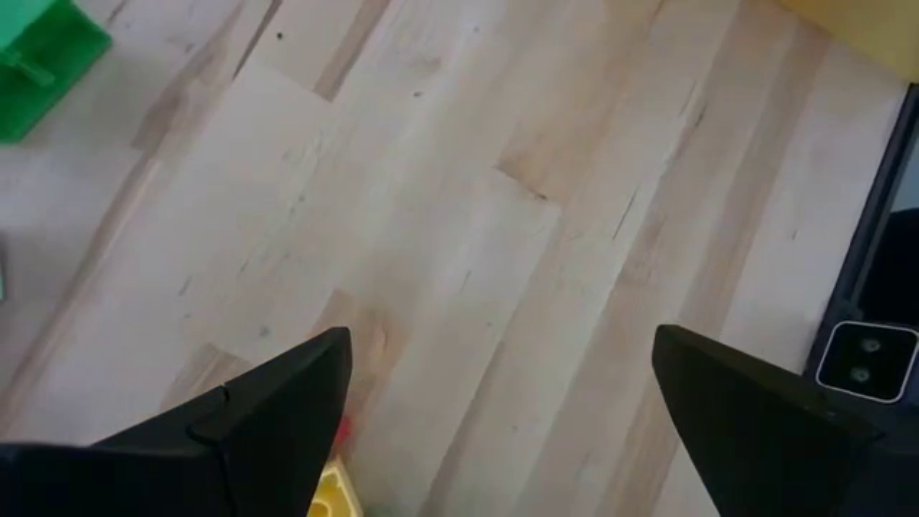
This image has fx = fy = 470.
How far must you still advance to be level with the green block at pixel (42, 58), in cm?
11 cm

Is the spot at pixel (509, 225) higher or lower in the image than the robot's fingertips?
Higher

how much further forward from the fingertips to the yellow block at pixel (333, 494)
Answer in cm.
6 cm

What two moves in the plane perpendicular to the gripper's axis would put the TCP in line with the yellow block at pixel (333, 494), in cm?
Left by 7 cm and down by 11 cm

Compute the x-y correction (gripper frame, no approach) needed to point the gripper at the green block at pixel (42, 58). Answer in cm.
Left by 18 cm and up by 7 cm

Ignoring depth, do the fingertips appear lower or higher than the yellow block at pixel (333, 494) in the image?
Higher

